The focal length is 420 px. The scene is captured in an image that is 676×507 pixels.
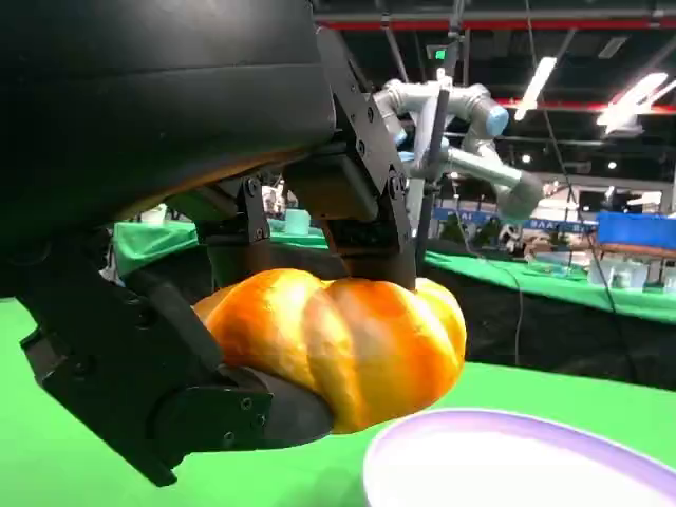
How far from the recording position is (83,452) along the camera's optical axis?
0.802 feet

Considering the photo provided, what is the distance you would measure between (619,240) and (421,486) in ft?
3.205

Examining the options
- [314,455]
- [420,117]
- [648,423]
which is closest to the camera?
[314,455]

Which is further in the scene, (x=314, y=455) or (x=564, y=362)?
(x=564, y=362)

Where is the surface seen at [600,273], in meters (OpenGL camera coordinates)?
(0.551, -0.039, -0.886)

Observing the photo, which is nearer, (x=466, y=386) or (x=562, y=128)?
(x=466, y=386)

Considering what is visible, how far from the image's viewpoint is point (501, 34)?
177.81 inches

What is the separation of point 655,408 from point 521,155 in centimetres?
582.2

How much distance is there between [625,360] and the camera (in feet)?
2.810

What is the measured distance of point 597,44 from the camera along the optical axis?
14.637ft

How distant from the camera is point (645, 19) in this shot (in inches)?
148.98

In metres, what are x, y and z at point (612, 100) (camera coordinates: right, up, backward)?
(3.425, 1.979, -5.251)

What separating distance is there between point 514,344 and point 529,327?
1.95 inches

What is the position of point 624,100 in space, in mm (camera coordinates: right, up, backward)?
(3499, 1931, -5120)

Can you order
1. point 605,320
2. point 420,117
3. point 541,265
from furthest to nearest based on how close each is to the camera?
point 420,117 > point 541,265 > point 605,320

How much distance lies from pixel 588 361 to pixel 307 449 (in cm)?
81.7

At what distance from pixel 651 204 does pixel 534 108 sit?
193.3cm

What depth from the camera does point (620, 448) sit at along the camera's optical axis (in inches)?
10.52

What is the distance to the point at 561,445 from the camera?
285 millimetres

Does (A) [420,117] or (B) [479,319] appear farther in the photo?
(A) [420,117]

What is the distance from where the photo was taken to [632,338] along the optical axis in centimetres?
85.1

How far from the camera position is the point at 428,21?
174.73 inches

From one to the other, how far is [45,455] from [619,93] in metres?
6.472
